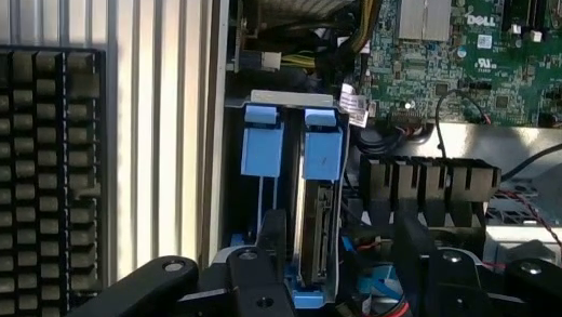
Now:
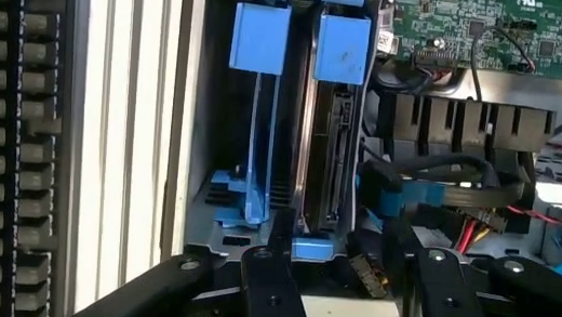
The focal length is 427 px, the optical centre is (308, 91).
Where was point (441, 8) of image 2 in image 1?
[411, 74]
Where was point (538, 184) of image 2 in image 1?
[488, 228]
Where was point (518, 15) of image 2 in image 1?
[476, 76]
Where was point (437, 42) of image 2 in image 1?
[408, 105]
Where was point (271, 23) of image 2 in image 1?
[270, 141]
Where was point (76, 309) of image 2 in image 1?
out of view
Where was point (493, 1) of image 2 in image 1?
[454, 66]
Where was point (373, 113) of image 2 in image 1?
[356, 163]
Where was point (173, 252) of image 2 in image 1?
hidden
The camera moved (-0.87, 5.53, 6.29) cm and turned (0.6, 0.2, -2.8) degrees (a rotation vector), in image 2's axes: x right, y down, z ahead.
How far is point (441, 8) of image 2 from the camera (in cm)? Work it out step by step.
Match in image 1: (411, 74)
Lens distortion: small
With the camera's turn undone = (411, 74) rotated by (-0.6, -0.2, 2.8) degrees = (410, 83)
Disparity in y = 83 - 8 = 75 px
Pixels from centre = 83 - 91 = -8 px
Depth = (focal length * move down - pixels from centre * move ahead) / disparity = (427 * 5.53 - (-8) * 6.29) / 75 = (2361.31 - (-50.32)) / 75 = 2411.63 / 75 = 32.2 cm
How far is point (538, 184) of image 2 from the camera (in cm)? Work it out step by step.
Match in image 1: (488, 228)
Lens distortion: small
With the camera's turn undone = (488, 228) rotated by (-0.6, -0.2, 2.8) degrees = (480, 241)
Disparity in x = 480 - 538 = -58 px
Pixels from centre = 480 - 308 = 172 px
Depth = (focal length * move right - pixels from centre * move ahead) / disparity = (427 * (-0.87) - 172 * 6.29) / (-58) = (-371.49 - 1081.88) / (-58) = -1453.37 / (-58) = 25.1 cm
